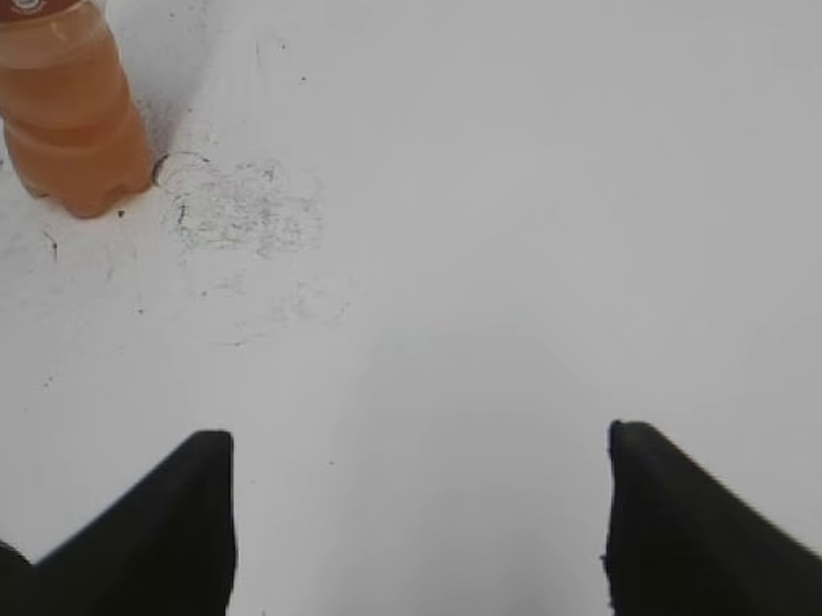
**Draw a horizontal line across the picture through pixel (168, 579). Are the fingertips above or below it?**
above

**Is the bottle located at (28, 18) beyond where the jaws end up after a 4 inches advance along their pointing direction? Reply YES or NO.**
YES

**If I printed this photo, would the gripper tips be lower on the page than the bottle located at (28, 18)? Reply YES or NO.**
YES

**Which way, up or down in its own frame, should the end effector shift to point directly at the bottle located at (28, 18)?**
up

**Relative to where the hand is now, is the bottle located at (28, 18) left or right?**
left

